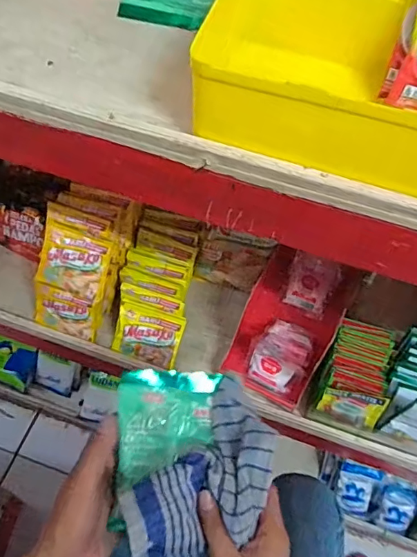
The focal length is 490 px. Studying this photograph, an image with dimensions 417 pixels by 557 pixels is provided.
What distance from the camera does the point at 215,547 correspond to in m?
0.40

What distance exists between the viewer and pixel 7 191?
67.8 cm

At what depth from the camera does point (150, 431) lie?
1.451 ft

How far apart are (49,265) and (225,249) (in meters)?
0.23

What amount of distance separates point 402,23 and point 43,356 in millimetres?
888

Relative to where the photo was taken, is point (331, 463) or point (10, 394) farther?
point (10, 394)

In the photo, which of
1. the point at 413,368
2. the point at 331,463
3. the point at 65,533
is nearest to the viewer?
the point at 65,533

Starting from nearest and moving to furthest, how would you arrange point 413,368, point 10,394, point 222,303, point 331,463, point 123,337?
1. point 413,368
2. point 123,337
3. point 222,303
4. point 331,463
5. point 10,394

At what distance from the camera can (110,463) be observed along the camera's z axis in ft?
1.42

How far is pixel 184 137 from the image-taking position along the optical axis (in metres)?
0.31

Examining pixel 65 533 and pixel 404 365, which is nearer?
pixel 65 533

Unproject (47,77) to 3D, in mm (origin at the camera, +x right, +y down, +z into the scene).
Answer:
(-111, -138, 344)

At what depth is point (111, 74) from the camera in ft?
1.14

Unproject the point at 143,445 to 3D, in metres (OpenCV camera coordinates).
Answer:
(-0.060, 0.154, 0.439)

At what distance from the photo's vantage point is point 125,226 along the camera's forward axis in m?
0.64

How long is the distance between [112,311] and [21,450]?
55.1 cm

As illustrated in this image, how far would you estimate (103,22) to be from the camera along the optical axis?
38.2cm

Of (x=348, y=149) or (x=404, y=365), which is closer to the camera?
(x=348, y=149)

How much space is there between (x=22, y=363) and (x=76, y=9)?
30.91 inches

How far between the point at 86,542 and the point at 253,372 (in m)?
0.31

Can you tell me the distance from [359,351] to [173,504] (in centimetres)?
30.5

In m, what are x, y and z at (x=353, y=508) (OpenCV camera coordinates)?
(0.281, 0.444, 0.921)

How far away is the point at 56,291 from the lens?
0.62 meters
